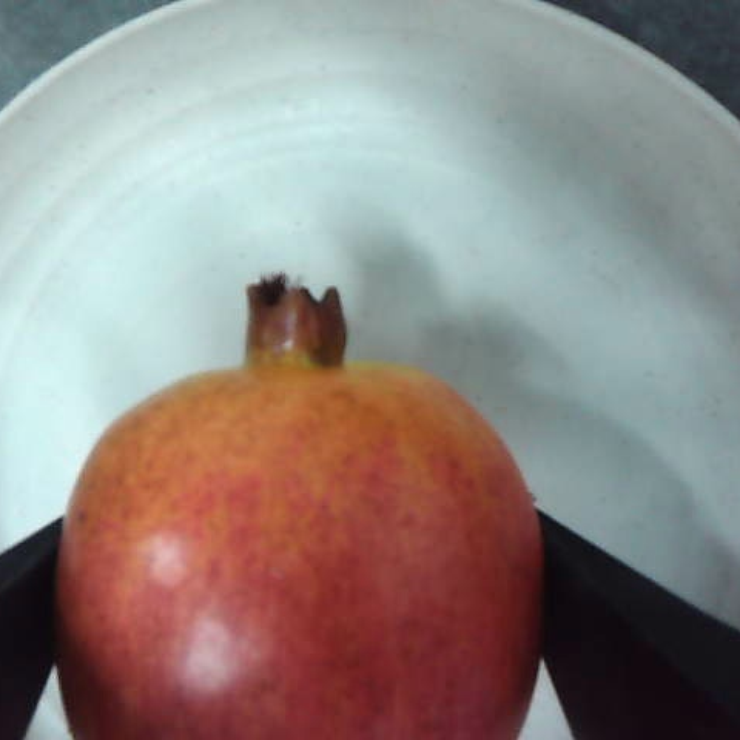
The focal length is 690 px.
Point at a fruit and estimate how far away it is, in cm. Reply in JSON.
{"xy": [301, 554], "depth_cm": 8.0}
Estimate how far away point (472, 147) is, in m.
0.146
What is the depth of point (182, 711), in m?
0.078
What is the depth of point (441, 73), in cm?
14.4
